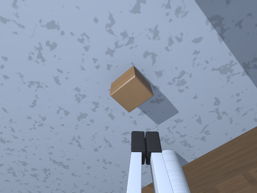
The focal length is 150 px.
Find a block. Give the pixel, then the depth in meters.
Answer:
(131, 89), 0.155 meters

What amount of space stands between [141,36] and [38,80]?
0.428 ft

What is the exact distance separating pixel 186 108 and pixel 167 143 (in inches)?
2.78

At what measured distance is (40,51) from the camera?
6.29 inches

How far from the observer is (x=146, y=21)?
148 millimetres

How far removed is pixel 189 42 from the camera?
0.159 m

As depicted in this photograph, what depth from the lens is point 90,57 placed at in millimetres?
165

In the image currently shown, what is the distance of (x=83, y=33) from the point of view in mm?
151

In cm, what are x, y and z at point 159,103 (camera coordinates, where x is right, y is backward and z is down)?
(4.2, -20.1, 1.0)

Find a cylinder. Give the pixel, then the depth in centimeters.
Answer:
(175, 172), 21.7 centimeters

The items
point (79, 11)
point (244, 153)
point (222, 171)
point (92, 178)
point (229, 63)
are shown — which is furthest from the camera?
point (222, 171)

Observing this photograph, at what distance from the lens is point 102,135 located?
22.9 cm

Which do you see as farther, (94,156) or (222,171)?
(222,171)

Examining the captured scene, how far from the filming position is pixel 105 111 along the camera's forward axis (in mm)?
205

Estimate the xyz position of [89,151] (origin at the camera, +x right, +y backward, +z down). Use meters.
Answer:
(-0.066, -0.248, 0.091)

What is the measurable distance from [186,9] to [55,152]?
0.884ft

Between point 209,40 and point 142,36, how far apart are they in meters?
0.072

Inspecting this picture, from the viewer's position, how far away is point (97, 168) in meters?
0.274

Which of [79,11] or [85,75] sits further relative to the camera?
[85,75]
